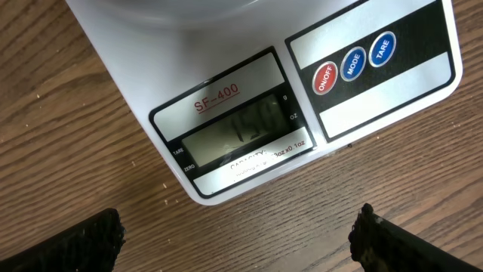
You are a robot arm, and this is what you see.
how to center the jaws on the scale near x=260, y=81? left or right, up or down, how much
Measure in centimeters. Roughly is fine.
1 cm right and 4 cm up in the gripper's frame.
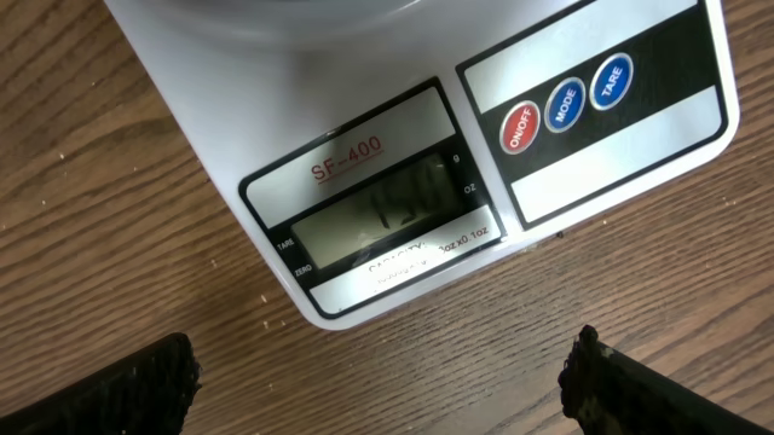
how to center the jaws on the scale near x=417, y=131? left or right, up or down, how much
Measure in centimeters. Roughly is fine.
1 cm right and 4 cm up in the gripper's frame.
